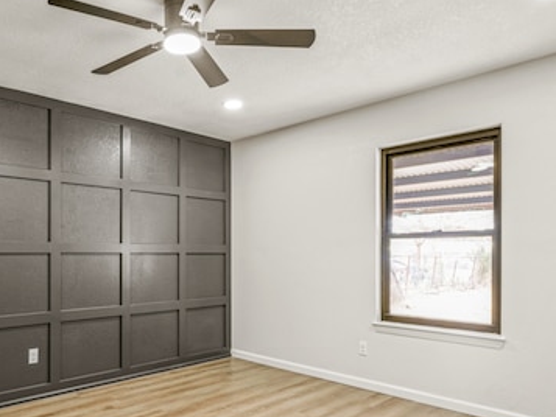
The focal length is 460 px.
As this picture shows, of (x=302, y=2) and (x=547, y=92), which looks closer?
(x=302, y=2)

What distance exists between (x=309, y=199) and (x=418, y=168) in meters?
1.09

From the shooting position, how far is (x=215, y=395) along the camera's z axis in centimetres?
395

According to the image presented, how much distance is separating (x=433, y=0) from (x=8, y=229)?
340 cm

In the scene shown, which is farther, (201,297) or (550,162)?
(201,297)

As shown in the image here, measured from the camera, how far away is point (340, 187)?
476 cm

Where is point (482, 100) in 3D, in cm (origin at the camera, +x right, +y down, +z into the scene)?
(154, -82, 403)

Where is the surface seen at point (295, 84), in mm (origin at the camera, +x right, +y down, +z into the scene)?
(109, -1007, 3982)

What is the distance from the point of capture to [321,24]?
3002 mm

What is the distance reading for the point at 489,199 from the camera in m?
4.04

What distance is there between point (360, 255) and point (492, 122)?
59.8 inches

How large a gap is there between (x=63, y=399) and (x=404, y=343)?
9.90ft

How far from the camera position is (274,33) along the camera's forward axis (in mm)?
2404

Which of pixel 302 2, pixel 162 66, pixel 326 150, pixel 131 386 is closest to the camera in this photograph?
pixel 302 2

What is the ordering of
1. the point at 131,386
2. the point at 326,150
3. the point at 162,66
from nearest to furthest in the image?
1. the point at 162,66
2. the point at 131,386
3. the point at 326,150

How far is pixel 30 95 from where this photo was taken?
12.3ft

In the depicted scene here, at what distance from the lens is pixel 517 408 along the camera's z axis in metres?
3.66

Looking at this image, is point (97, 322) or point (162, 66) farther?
point (97, 322)

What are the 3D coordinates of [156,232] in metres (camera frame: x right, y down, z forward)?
(-1.30, 0.26, 4.78)

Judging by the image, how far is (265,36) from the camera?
2453 millimetres

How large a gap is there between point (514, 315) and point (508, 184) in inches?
38.3

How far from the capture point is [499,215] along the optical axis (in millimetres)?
3911

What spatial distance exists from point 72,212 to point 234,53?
2.04m
